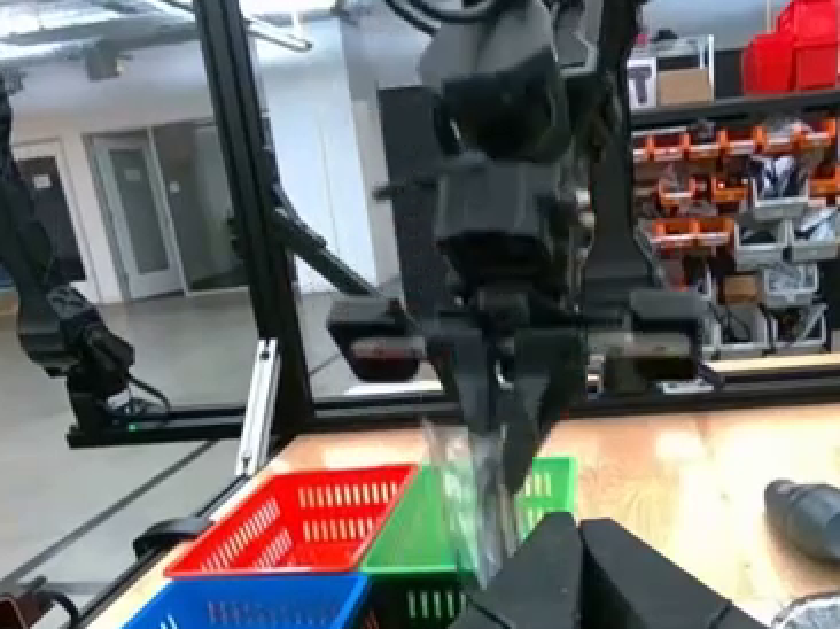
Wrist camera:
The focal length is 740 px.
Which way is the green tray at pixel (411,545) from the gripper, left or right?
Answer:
left
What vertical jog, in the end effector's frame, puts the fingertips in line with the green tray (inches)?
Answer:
down by 7.2
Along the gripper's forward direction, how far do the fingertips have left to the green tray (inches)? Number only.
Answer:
11.9
